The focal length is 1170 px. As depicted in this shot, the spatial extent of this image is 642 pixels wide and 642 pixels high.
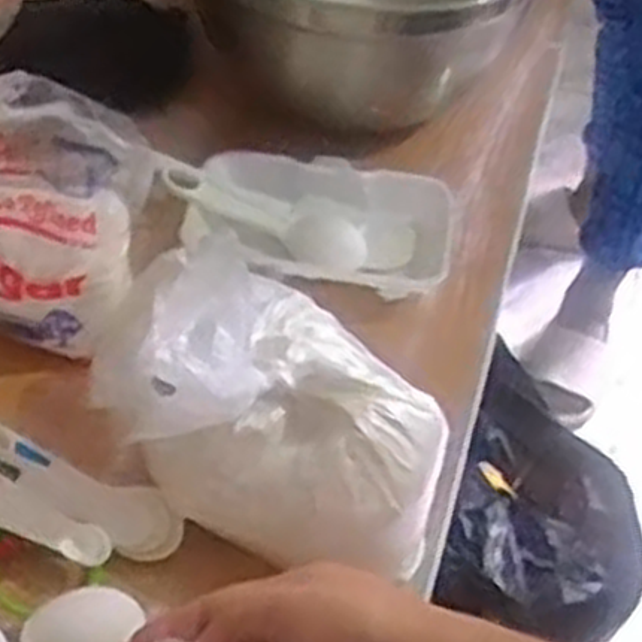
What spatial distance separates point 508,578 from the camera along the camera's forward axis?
4.140 ft

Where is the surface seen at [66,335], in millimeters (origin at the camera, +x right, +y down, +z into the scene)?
(-144, 8, 654)

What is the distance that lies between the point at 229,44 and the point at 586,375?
1048 mm

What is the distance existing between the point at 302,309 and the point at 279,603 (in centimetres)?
17.2

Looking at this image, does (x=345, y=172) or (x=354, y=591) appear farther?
(x=345, y=172)

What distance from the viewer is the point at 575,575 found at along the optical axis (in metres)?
1.305

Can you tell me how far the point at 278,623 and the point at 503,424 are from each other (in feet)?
3.589

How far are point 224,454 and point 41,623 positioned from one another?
4.50 inches

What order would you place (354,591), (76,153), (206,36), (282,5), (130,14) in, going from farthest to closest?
(130,14) > (206,36) > (282,5) > (76,153) > (354,591)

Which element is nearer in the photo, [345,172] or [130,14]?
[345,172]

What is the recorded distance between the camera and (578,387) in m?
1.707

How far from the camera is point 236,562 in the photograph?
0.593 m

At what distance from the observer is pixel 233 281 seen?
548mm

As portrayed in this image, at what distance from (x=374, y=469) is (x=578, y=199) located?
144.2cm

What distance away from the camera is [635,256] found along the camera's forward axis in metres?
1.666

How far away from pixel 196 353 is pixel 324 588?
0.391 feet

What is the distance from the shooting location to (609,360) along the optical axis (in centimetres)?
172.7

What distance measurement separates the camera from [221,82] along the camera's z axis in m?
0.849

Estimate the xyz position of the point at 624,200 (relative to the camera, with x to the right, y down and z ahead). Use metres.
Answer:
(0.411, -0.164, 1.618)

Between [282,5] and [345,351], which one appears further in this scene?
[282,5]

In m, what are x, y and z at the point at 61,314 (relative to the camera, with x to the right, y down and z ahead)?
(-0.142, -0.004, 0.636)

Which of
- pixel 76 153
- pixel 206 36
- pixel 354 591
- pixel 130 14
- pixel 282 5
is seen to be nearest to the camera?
pixel 354 591

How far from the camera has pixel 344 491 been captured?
0.542 meters
